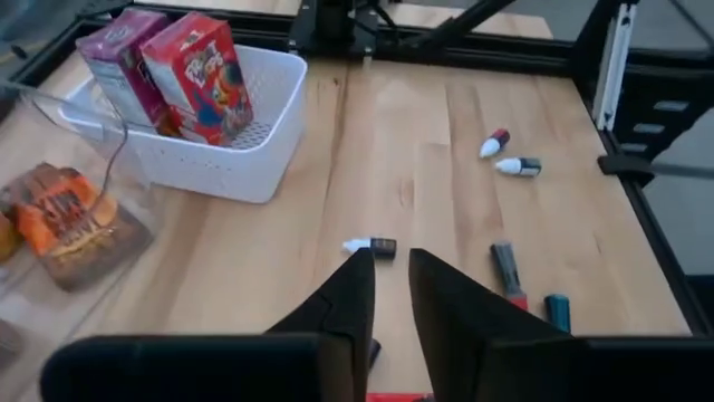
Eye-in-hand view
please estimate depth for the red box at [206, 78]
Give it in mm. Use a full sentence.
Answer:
The camera is separated from the red box at [206, 78] by 338 millimeters.
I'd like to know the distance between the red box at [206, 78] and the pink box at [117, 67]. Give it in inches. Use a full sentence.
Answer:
The straight-line distance between the red box at [206, 78] and the pink box at [117, 67] is 2.8 inches.
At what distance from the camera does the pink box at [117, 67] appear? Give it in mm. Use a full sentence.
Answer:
The z-distance from the camera to the pink box at [117, 67] is 304 millimeters.
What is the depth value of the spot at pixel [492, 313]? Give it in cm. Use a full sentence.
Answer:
From the viewpoint of this photo, the spot at pixel [492, 313] is 6.6 centimeters away.
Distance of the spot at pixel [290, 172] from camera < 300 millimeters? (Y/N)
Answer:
N.
